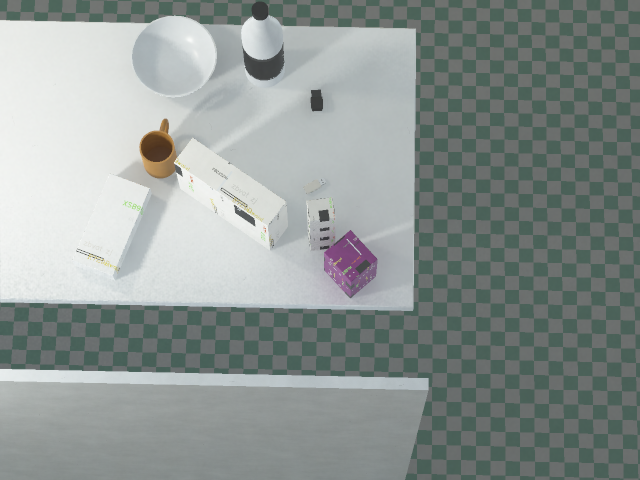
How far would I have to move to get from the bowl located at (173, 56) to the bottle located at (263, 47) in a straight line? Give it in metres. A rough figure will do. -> 0.3m
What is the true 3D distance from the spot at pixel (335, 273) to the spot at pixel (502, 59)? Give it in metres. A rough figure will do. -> 1.2m
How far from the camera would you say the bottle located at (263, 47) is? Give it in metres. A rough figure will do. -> 3.6m
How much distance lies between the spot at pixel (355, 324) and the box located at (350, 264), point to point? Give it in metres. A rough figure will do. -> 0.9m
